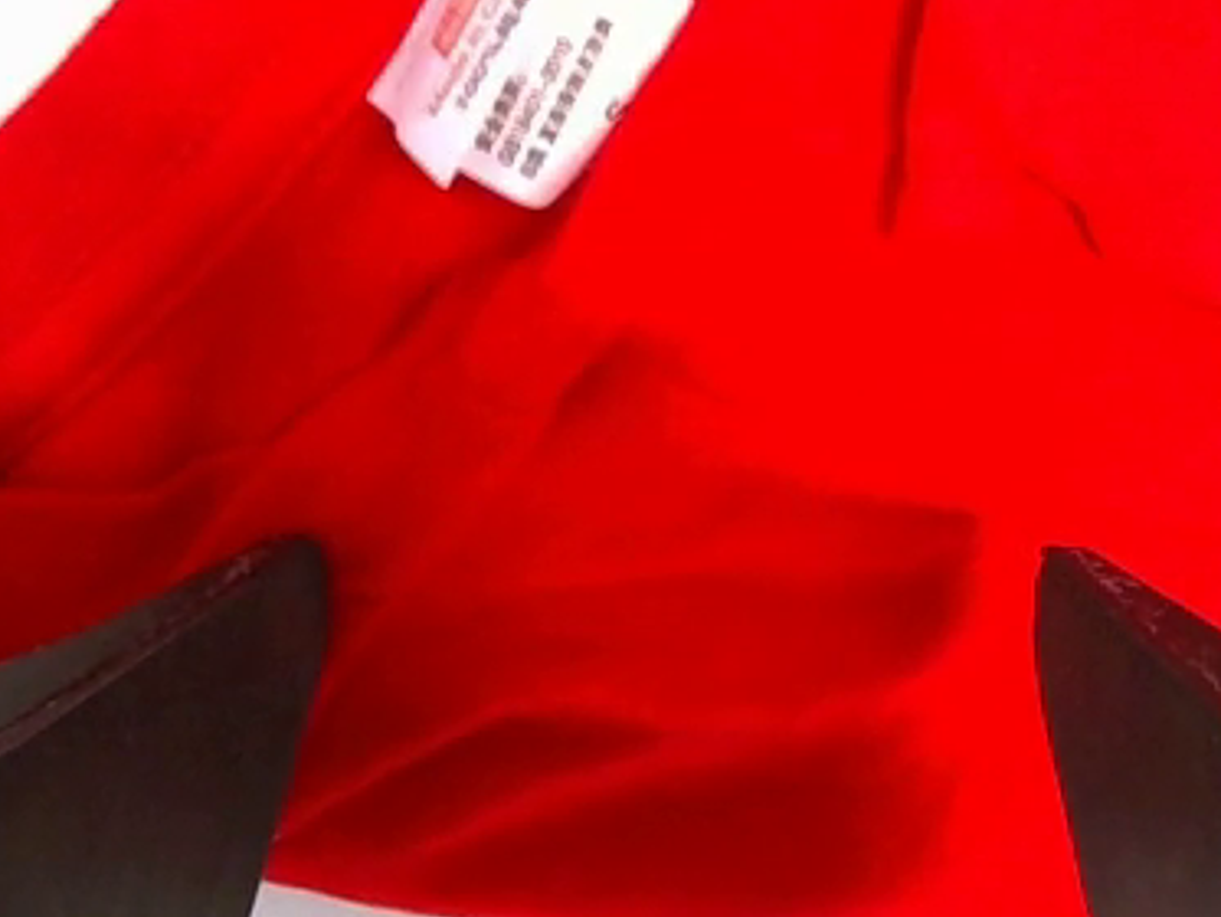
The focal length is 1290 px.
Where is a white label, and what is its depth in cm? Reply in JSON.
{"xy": [528, 40], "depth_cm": 13.4}
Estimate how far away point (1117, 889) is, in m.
0.118
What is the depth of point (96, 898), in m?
0.099
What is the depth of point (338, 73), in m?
0.135
